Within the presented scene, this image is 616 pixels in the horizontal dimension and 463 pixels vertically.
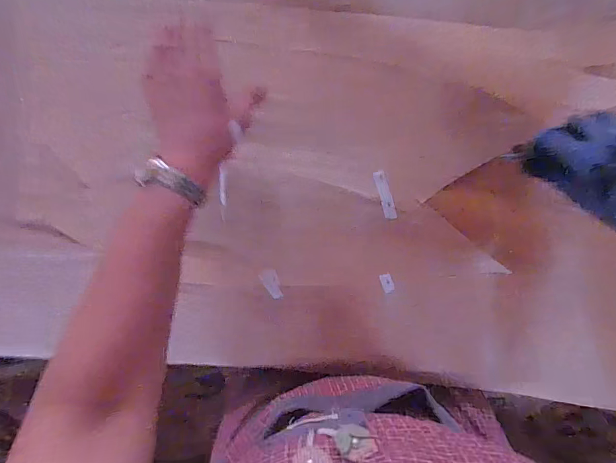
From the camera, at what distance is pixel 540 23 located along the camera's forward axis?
0.47m

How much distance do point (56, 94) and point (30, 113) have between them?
4.1 cm

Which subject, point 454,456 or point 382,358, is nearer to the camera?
point 454,456

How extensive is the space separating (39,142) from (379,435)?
0.50 metres

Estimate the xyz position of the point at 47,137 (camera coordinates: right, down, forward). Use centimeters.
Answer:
(-32.4, -11.7, 48.0)

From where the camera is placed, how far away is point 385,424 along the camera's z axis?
0.887 ft

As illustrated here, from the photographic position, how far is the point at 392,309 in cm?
48.8

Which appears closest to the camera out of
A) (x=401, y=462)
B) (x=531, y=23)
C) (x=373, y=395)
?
(x=401, y=462)

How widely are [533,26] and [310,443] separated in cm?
52.0

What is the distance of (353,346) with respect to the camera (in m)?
0.49

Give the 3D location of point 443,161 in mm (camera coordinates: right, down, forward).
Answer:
(159, -82, 452)

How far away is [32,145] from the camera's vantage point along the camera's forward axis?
1.553 ft

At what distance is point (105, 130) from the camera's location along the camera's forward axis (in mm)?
534

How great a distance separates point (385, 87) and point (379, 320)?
284 mm

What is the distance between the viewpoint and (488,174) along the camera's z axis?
0.45 meters

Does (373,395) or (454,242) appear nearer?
(373,395)

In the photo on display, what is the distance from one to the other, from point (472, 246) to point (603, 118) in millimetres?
182

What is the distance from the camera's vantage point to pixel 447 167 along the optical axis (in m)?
0.45

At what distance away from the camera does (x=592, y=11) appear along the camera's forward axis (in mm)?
471

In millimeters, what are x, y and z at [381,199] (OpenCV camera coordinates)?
(86, -38, 451)

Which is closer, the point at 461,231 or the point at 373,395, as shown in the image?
the point at 373,395

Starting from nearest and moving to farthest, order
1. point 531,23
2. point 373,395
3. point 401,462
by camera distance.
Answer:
point 401,462, point 373,395, point 531,23

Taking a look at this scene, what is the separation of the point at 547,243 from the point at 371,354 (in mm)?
253
